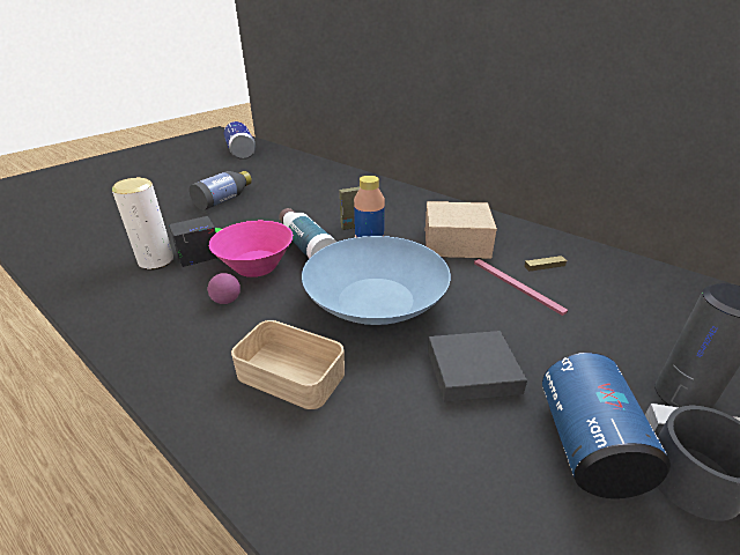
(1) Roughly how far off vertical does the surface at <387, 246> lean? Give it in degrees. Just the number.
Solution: 37
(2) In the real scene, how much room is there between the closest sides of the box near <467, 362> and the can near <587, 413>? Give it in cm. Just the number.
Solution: 1.6
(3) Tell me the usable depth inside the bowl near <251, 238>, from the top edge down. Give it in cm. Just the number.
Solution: 4.1
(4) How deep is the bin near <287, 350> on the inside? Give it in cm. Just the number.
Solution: 3.4
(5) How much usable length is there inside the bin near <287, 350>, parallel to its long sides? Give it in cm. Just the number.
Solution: 11.0
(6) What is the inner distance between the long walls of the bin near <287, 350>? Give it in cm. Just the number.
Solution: 6.7
